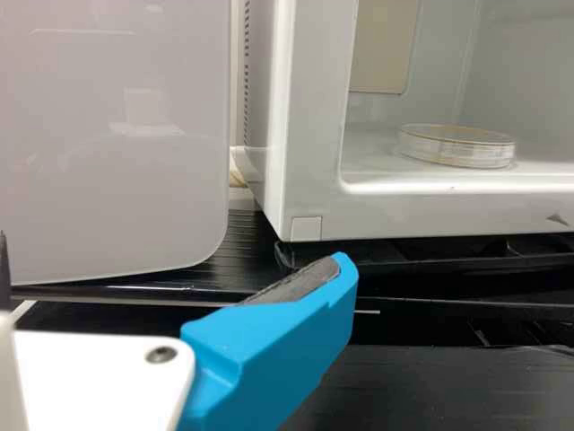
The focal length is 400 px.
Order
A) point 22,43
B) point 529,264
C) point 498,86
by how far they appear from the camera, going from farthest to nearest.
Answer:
point 498,86 > point 529,264 > point 22,43

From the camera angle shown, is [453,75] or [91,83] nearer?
[91,83]

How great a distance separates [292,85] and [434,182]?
11.1 centimetres

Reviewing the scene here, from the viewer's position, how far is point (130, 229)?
0.836ft

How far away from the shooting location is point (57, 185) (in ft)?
0.760

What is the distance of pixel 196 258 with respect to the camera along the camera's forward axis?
0.278 meters

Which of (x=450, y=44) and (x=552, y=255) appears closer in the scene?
(x=552, y=255)

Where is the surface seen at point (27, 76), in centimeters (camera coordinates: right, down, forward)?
(-13.0, -6.9, 20.4)

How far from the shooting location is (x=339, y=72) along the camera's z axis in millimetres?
206

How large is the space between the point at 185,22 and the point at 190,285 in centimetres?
16.3

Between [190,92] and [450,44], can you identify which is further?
[450,44]

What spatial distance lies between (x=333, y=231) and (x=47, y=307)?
204mm

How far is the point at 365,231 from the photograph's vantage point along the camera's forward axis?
9.81 inches

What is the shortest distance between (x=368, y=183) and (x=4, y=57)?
203 millimetres

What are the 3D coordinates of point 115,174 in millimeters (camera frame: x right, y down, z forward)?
(-99, -23, 235)

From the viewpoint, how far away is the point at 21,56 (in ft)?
0.652

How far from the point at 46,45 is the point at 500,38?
1.436ft

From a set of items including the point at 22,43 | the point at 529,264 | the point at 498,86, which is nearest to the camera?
the point at 22,43

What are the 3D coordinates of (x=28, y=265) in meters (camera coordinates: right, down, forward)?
(-0.160, 0.031, 0.252)

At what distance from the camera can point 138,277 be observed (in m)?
0.282

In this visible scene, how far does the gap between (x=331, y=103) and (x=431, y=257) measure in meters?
0.125

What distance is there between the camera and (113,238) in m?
0.255

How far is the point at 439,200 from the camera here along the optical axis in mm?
249
